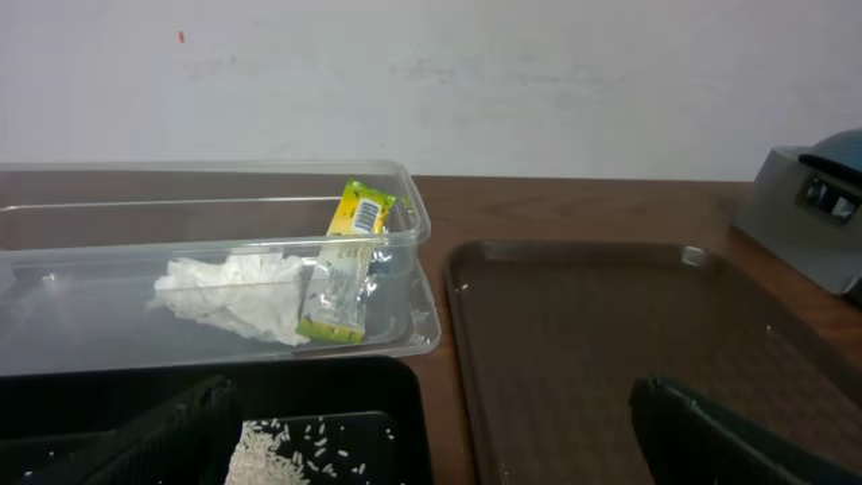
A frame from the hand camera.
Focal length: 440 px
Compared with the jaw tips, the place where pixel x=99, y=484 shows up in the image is lower.
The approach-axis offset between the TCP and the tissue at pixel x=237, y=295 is 8 inches.
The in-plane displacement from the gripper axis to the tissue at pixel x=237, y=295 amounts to 6 inches left and 4 inches down.
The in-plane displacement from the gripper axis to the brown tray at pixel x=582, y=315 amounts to 5 inches right and 6 inches down.
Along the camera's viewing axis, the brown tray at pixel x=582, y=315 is 15 inches out.
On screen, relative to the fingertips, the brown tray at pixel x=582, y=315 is higher.
